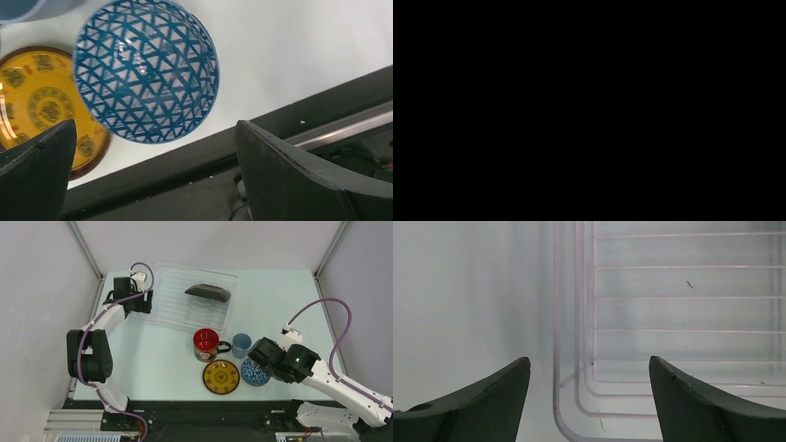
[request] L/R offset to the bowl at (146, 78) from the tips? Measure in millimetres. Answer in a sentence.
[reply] Seen from the wrist camera, the bowl at (146, 78) is offset from the fingertips by 9 millimeters left.
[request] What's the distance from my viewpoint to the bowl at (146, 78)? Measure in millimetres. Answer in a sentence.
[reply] In this image, the depth of the bowl at (146, 78) is roughly 275 millimeters.
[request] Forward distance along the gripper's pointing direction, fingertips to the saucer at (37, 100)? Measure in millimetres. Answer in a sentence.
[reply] The along-axis distance from the fingertips to the saucer at (37, 100) works out to 118 millimeters.
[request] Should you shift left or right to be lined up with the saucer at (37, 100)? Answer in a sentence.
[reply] For alignment with the saucer at (37, 100), the direction of travel is left.
